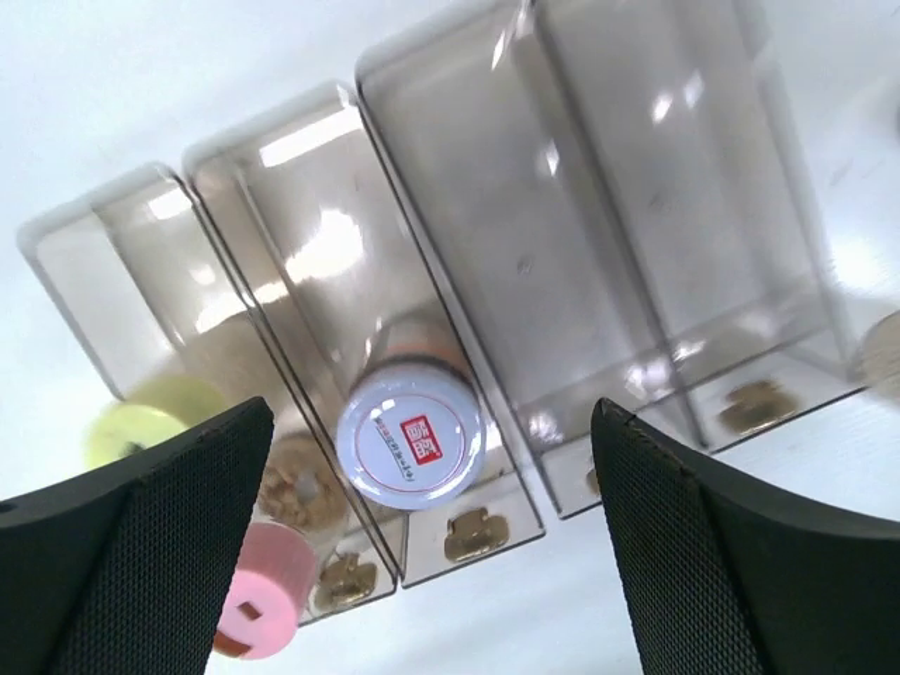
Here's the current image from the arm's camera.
Query: Quick check: fingertips to the white-red lidded jar at (416, 445), along the approach axis, how far? Answer in a sentence.
Result: The white-red lidded jar at (416, 445) lies ahead of the gripper tips, along the gripper axis, by 3.0 cm.
Query: How far are the pincers' tips from the yellow-lidded jar at (138, 428)? Answer in a sentence.
Result: The distance from the fingertips to the yellow-lidded jar at (138, 428) is 13.0 cm.
Query: My fingers vs the white-red lidded jar at (416, 445): how far apart, left to right? Answer in a sentence.
Result: With respect to the gripper tips, the lateral displacement of the white-red lidded jar at (416, 445) is 0.8 cm to the left.
Query: How far must the arm move sideways so the gripper is aligned with the pink-lidded jar at (262, 605)? Answer in a sentence.
Result: The horizontal offset in the image from the tool tip to the pink-lidded jar at (262, 605) is 7.3 cm to the left.
